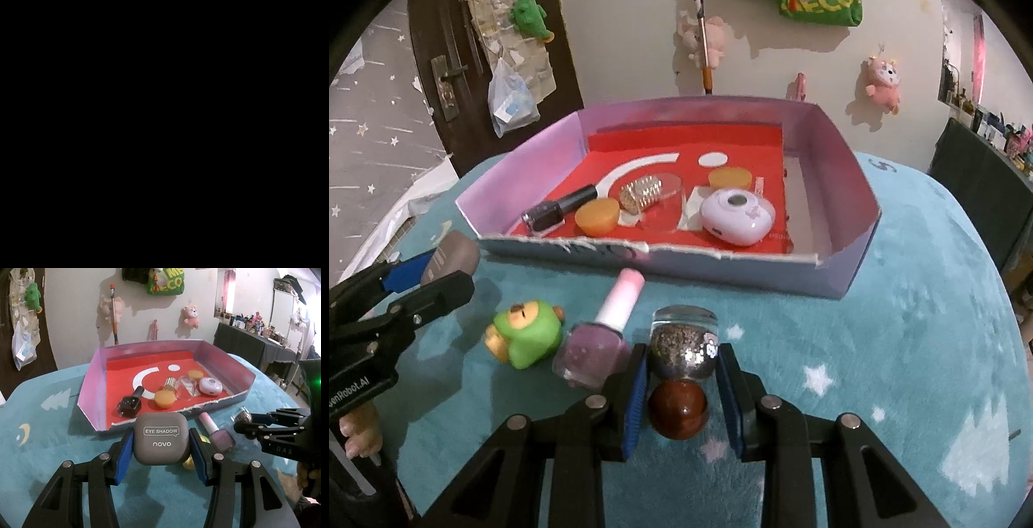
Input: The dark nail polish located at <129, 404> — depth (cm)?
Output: 20.5 cm
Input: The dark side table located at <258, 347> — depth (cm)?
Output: 85.7 cm
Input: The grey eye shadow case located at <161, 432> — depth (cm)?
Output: 10.6 cm
